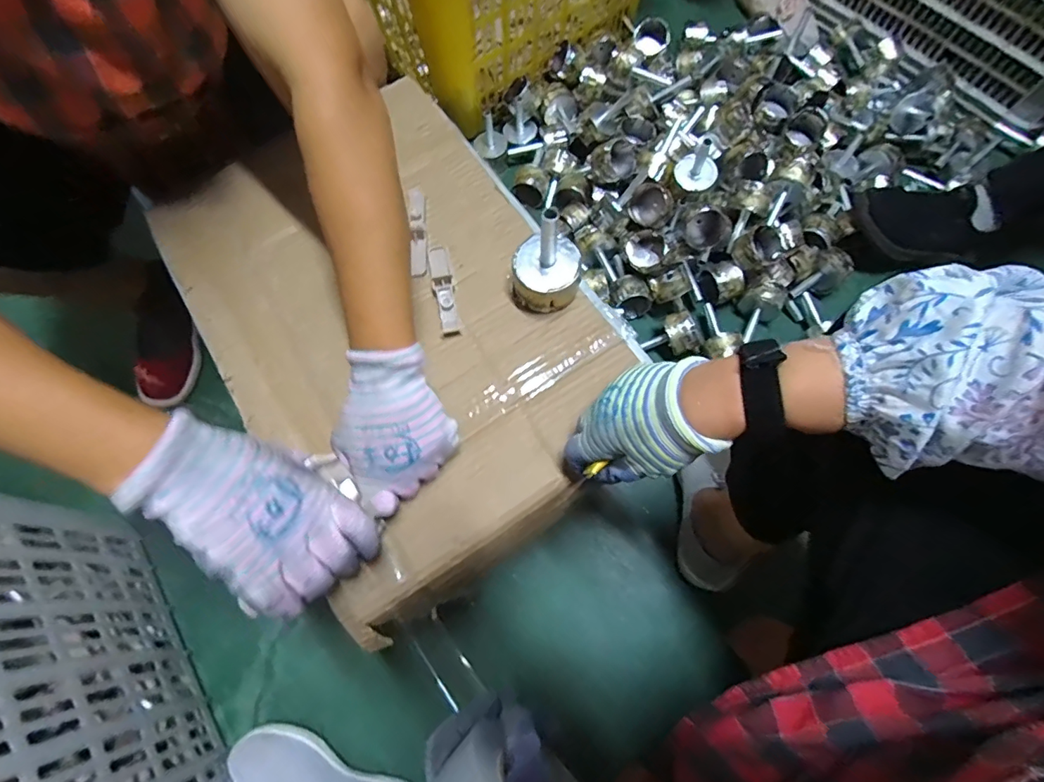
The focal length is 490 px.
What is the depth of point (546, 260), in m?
0.404
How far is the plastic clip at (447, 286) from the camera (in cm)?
47.2
